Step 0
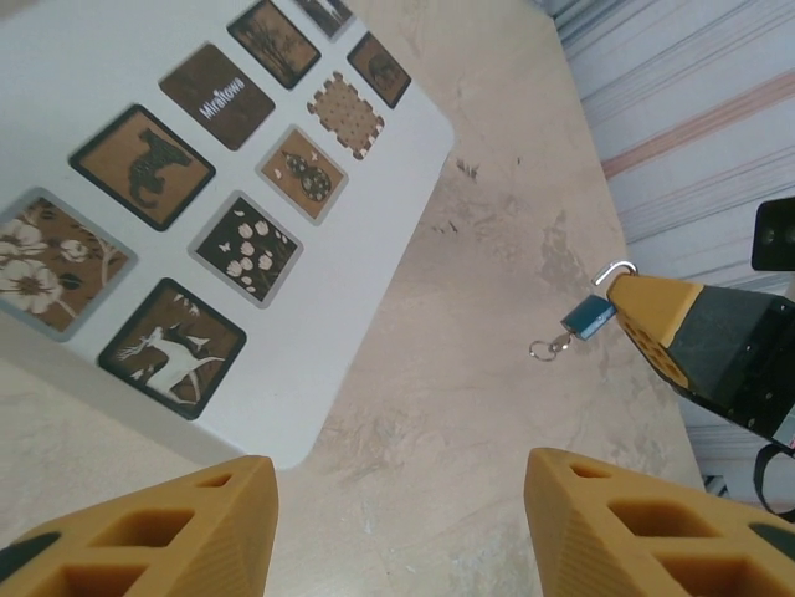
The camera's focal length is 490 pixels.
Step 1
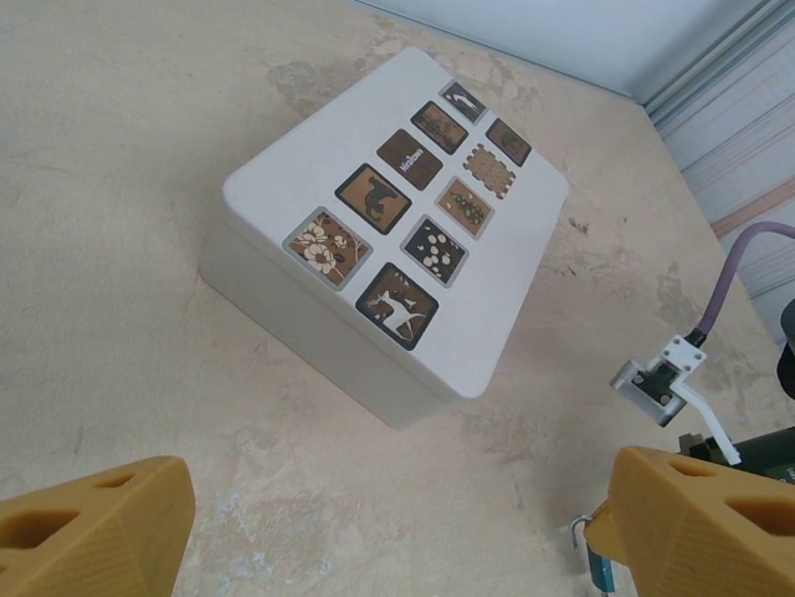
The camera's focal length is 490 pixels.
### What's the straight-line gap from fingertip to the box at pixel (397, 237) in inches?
8.0 in.

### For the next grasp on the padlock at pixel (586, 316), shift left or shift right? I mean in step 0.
Right.

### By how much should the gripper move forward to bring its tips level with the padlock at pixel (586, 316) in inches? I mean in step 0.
6.5 in.

